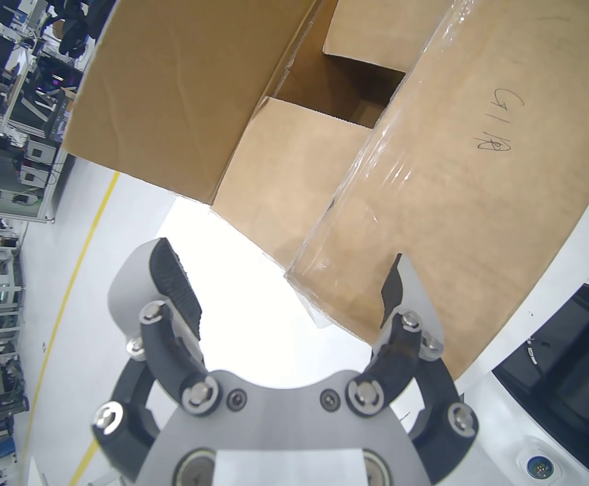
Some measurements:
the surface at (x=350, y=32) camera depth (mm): 196
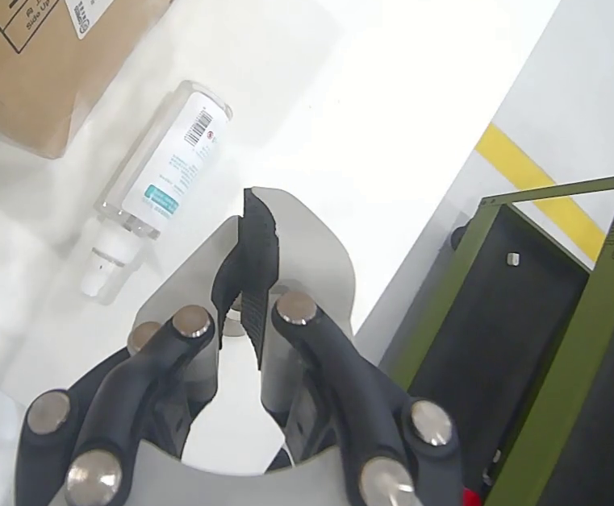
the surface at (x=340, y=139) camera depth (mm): 292
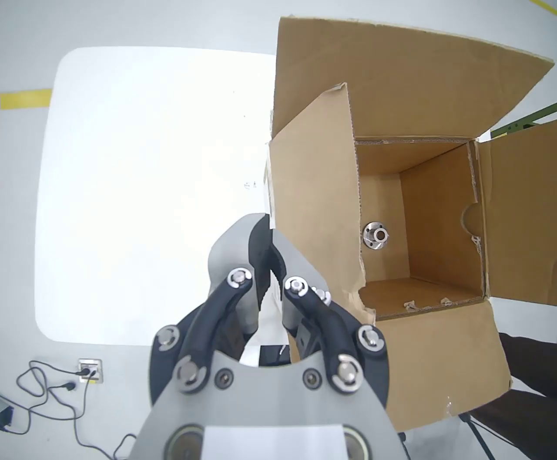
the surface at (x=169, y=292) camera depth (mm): 391
